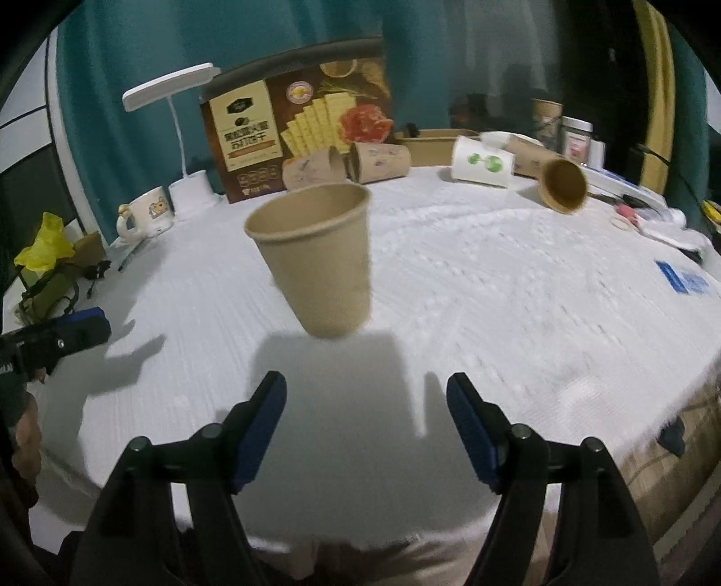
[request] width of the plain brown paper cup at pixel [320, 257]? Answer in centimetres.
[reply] about 6.0 centimetres
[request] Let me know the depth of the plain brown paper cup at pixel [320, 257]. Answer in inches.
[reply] about 5.4 inches
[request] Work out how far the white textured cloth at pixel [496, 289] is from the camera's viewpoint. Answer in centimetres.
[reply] about 19.5 centimetres
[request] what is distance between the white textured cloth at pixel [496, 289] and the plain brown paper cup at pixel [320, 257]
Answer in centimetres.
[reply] about 13.6 centimetres
